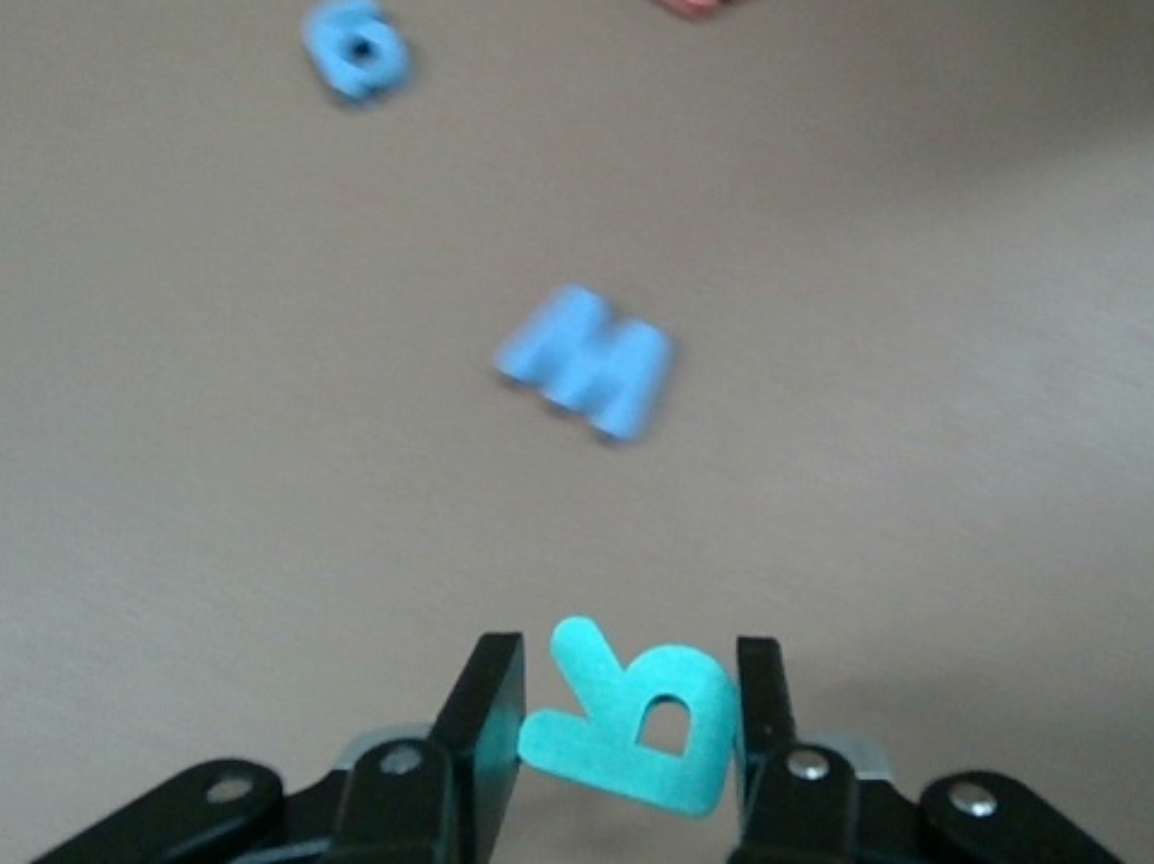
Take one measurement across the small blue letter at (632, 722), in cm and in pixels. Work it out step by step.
True span ≈ 2.3 cm
Endpoints: (612, 793), (655, 647)
Span in pixels = √((655 - 612)² + (793 - 647)²) = 152 px
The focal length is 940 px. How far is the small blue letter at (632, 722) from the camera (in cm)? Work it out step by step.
Depth = focal length · true span / span in pixels = 940 · 2.3 / 152 = 14.2 cm
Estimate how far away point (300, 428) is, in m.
0.247
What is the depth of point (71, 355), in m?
0.254
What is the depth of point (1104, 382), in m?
0.250
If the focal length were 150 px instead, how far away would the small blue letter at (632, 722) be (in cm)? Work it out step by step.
Depth = focal length · true span / span in pixels = 150 · 2.3 / 152 = 2.3 cm
